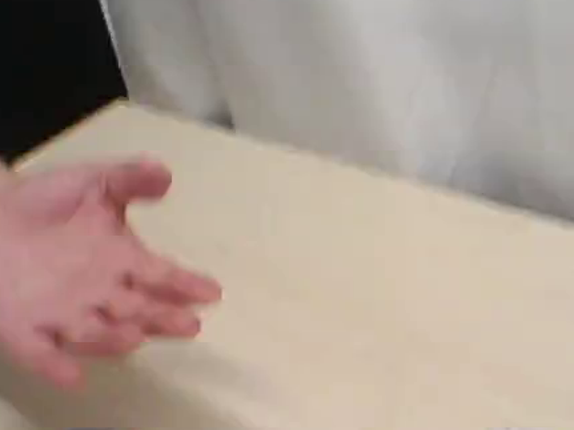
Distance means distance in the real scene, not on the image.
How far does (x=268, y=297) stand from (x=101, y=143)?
0.31 meters

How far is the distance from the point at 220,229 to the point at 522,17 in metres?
0.27

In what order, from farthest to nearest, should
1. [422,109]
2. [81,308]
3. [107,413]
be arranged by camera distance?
[422,109] → [107,413] → [81,308]

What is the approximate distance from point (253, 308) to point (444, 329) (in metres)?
0.13

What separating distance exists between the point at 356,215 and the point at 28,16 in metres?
0.79

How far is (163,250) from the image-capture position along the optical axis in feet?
2.78

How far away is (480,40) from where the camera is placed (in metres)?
0.73

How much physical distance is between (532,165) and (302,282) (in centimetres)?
16.5

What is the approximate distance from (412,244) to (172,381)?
0.19 meters

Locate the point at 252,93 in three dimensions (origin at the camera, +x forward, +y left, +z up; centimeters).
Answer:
(90.7, 2.6, 9.2)

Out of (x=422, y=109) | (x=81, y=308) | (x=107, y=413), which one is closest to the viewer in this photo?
(x=81, y=308)

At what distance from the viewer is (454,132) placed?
31.06 inches

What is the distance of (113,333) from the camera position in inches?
19.98

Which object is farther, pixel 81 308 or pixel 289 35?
pixel 289 35

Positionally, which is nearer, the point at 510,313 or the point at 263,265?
the point at 510,313

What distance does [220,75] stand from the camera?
92.5cm

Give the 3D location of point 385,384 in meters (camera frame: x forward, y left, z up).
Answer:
(0.674, -0.056, -0.096)

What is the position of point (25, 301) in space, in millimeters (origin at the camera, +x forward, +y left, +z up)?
(512, 112, -37)

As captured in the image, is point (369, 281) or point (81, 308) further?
point (369, 281)

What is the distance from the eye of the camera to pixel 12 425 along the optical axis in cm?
70.1

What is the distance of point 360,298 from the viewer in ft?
2.46

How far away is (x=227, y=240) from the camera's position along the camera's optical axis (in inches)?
33.11

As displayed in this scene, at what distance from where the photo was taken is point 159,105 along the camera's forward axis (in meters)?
1.01
